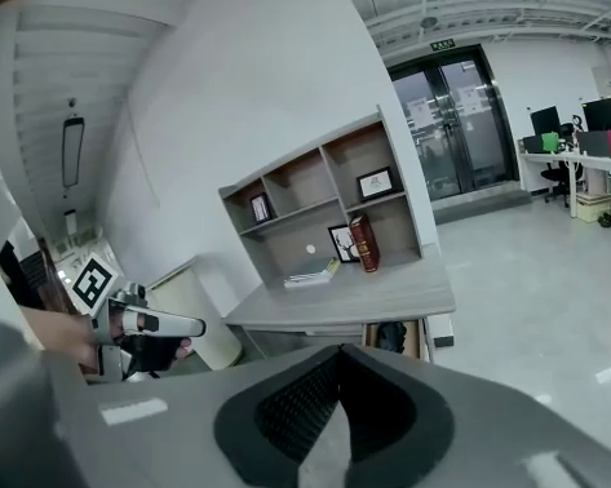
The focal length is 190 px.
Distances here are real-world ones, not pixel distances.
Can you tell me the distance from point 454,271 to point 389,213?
1.36 meters

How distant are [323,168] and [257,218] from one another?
18.99 inches

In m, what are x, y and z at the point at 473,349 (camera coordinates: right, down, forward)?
(0.995, 0.650, 0.816)

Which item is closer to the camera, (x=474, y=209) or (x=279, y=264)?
(x=279, y=264)

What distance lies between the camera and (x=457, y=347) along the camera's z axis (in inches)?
34.99

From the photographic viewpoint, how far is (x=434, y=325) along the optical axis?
0.97 m

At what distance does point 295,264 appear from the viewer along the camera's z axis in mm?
1192

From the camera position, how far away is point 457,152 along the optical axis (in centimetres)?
253.4

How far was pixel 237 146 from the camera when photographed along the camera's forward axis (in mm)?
1042

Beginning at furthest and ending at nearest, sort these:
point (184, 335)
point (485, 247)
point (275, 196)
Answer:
point (485, 247) > point (275, 196) > point (184, 335)

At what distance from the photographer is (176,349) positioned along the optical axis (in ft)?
0.75

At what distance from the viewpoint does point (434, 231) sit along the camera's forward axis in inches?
30.18

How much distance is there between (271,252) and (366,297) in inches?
28.98

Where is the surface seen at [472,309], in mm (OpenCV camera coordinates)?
(1223, 491, 1077)

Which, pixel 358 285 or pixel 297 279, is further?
pixel 297 279

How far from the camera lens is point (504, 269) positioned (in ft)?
3.94

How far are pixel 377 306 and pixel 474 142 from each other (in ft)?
12.07

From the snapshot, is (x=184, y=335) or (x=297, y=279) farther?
(x=297, y=279)

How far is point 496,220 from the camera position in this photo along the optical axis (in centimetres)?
198.4

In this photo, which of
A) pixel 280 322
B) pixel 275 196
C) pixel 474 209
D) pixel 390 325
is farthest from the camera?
pixel 474 209

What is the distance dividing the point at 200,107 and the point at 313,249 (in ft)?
3.75

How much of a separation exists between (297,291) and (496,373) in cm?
118.1

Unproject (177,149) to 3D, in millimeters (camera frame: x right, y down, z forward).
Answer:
(-955, -687, 1274)
